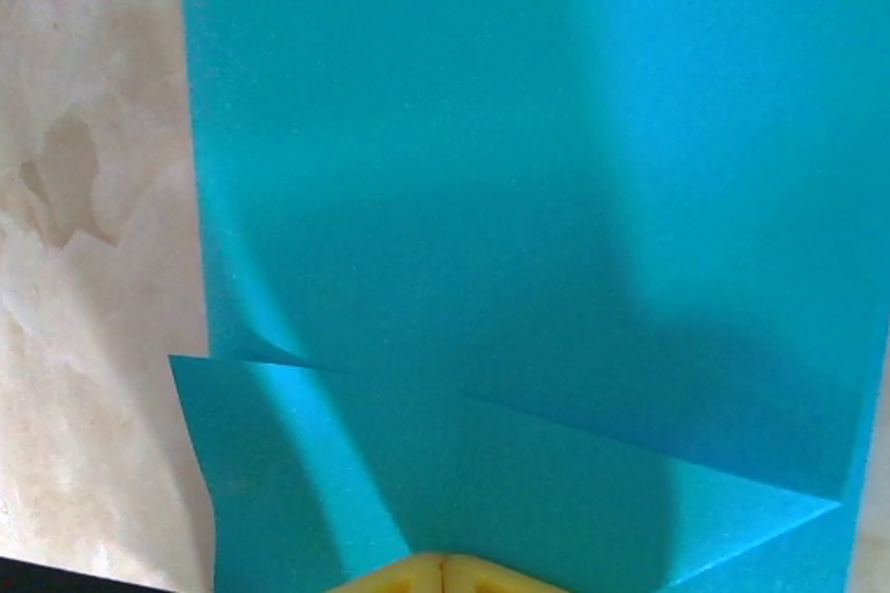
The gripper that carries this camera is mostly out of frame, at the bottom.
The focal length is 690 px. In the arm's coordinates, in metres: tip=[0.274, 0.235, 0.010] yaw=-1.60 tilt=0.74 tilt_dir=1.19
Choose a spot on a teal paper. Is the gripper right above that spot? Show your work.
Teal paper: pixel (553, 176)
Where the gripper would land: (444, 588)
Error right in the picture ~ 0.014 m
Error up in the picture ~ 0.054 m
Picture right, in the arm's axes = (cos(yaw), sin(yaw)) = (cos(-1.60), sin(-1.60)) = (-0.029, -1.000)
Picture up, in the arm's axes = (-sin(yaw), cos(yaw)) = (1.000, -0.029)
Move = error right * picture right + error up * picture up = 0.014 * (-0.029, -1.000) + 0.054 * (1.000, -0.029) = (0.054, -0.016) m
New position = tip + move = (0.274, 0.235) + (0.054, -0.016) = (0.328, 0.219) m
Distance to move = sqrt(0.054**2 + (-0.016)**2) = 0.056 m
Lined up (within 0.02 m)? 0.056 >= 0.02, so no
